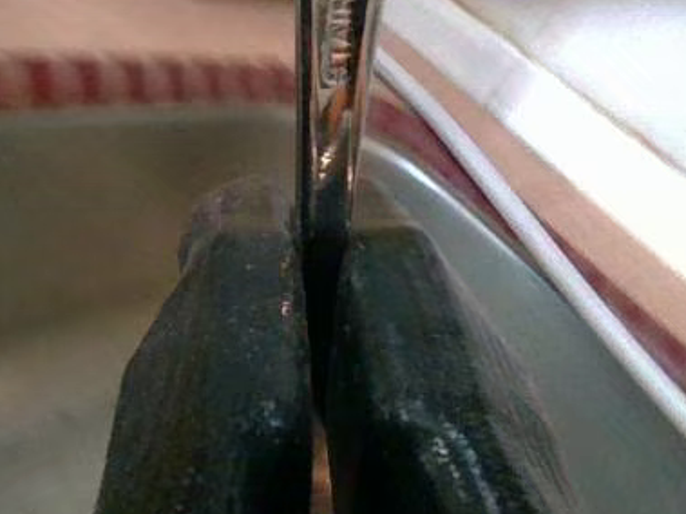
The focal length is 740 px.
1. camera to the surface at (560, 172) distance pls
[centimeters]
37.9 centimeters
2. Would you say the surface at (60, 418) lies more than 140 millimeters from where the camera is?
yep
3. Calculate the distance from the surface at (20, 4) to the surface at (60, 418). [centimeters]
17.2 centimeters
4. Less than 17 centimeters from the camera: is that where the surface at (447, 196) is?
nope
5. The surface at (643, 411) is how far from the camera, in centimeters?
28.7 centimeters
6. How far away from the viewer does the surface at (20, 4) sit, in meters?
0.232 meters
